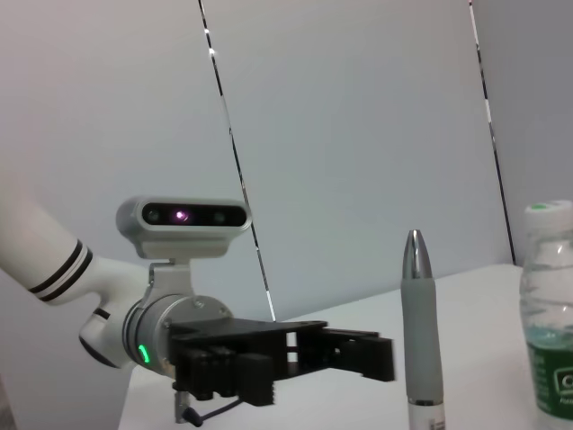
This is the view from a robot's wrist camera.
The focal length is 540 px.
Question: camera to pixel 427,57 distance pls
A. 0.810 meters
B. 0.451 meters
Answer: A.

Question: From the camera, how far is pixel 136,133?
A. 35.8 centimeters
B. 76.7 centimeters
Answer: B.

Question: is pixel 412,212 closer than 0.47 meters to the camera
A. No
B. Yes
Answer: A.

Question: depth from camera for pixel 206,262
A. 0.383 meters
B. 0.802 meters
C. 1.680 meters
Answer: B.

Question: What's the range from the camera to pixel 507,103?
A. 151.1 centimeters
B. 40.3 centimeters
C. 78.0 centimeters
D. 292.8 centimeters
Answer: C.

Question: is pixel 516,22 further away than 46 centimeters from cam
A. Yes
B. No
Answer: A.

